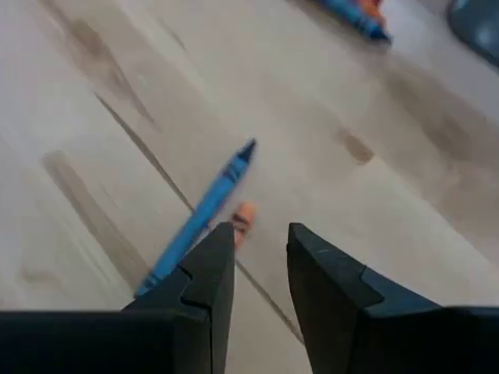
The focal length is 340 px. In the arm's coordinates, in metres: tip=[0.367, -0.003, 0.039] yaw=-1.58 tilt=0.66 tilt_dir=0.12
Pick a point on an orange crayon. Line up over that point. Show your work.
Orange crayon: pixel (242, 217)
Spot straight below the gripper: (269, 255)
Gap right in the picture: about -0.012 m
Gap up in the picture: about 0.018 m
Picture right, in the arm's axes = (cos(yaw), sin(yaw)) = (cos(-1.58), sin(-1.58)) = (-0.009, -1.000)
Picture up, in the arm's axes = (-sin(yaw), cos(yaw)) = (1.000, -0.009)
Move = gap right * picture right + gap up * picture up = -0.012 * (-0.009, -1.000) + 0.018 * (1.000, -0.009) = (0.018, 0.012) m
Goal = tip + move = (0.367, -0.003) + (0.018, 0.012) = (0.385, 0.009) m
Distance to move = sqrt(0.018^2 + 0.012^2) = 0.022 m
Already lined up (within 0.02 m)? 0.022 >= 0.02, so no
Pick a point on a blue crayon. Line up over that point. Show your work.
Blue crayon: pixel (208, 208)
Spot straight below the gripper: (269, 255)
Gap right in the picture: about -0.027 m
Gap up in the picture: about 0.022 m
Picture right, in the arm's axes = (cos(yaw), sin(yaw)) = (cos(-1.58), sin(-1.58)) = (-0.009, -1.000)
Picture up, in the arm's axes = (-sin(yaw), cos(yaw)) = (1.000, -0.009)
Move = gap right * picture right + gap up * picture up = -0.027 * (-0.009, -1.000) + 0.022 * (1.000, -0.009) = (0.022, 0.027) m
Goal = tip + move = (0.367, -0.003) + (0.022, 0.027) = (0.389, 0.024) m
Distance to move = sqrt(0.022^2 + 0.027^2) = 0.035 m
Already lined up (within 0.02 m)? 0.035 >= 0.02, so no
